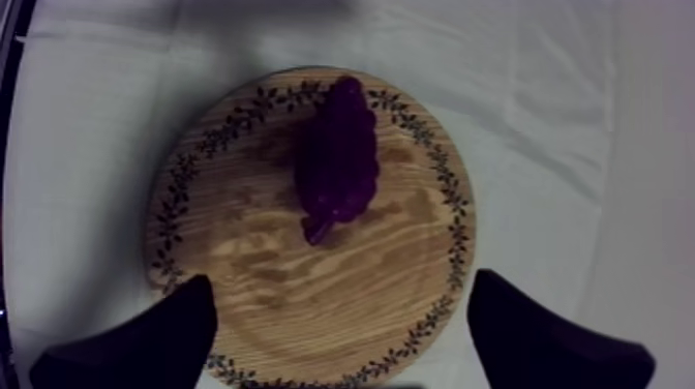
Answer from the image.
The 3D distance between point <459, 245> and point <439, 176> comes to 74 millimeters.
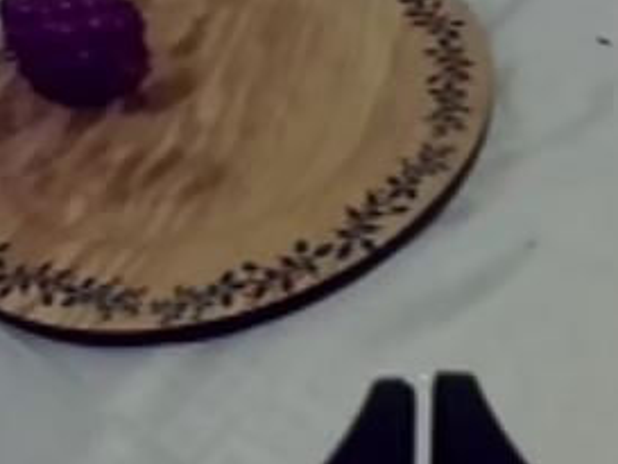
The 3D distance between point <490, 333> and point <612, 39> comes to 200 millimeters.
